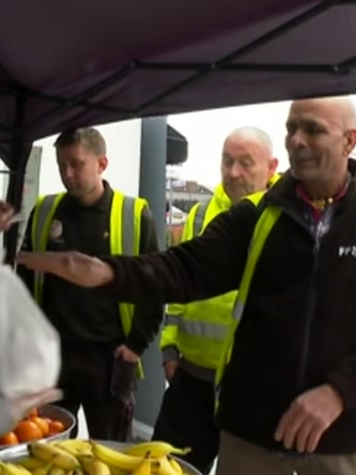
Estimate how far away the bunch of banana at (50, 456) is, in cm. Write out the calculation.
Edges: (28, 444), (80, 466)
Real size: about 12.2 cm
Size in pixels = sqrt((80 - 28)^2 + (466 - 444)^2) = 56 px
Focal length: about 760 px
Distance from the camera = focal length * real size / size in pixels = 760 * 12.2 / 56 = 165.6 cm
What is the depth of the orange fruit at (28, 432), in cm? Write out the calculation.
Edges: (13, 431), (41, 431)
Real size: about 6.7 cm
Size in pixels = 41 - 13 = 28 px
Distance from the camera = focal length * real size / size in pixels = 760 * 6.7 / 28 = 181.9 cm
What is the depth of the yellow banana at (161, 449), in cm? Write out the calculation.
Edges: (124, 449), (190, 449)
Real size: about 14.7 cm
Size in pixels = 190 - 124 = 66 px
Distance from the camera = focal length * real size / size in pixels = 760 * 14.7 / 66 = 169.3 cm
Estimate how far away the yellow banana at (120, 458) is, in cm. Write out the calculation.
Edges: (90, 442), (143, 459)
Real size: about 11.9 cm
Size in pixels = sqrt((143 - 90)^2 + (459 - 442)^2) = 56 px
Distance from the camera = focal length * real size / size in pixels = 760 * 11.9 / 56 = 161.5 cm
